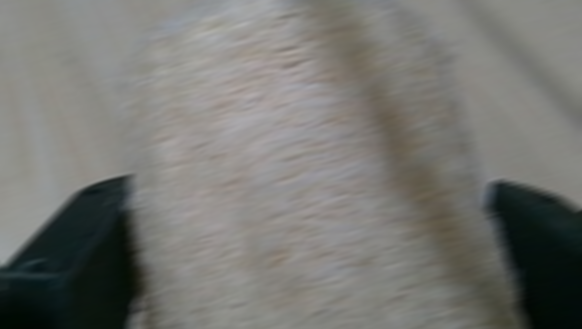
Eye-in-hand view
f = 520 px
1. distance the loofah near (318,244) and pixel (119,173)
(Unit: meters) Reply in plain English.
I get 0.129 meters.
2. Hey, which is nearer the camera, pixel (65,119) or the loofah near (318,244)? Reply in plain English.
Going with the loofah near (318,244).
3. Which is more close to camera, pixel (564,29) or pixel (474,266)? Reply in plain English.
Pretty sure it's pixel (474,266).
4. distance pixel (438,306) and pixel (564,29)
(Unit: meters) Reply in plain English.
Around 0.199 meters.
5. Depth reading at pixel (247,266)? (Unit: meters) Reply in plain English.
The camera is 0.069 meters from pixel (247,266).
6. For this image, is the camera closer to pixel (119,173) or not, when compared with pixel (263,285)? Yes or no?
no
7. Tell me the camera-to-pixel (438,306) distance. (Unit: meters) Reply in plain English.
Roughly 0.067 meters from the viewpoint.
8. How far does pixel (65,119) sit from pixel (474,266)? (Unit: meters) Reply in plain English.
About 0.163 meters.
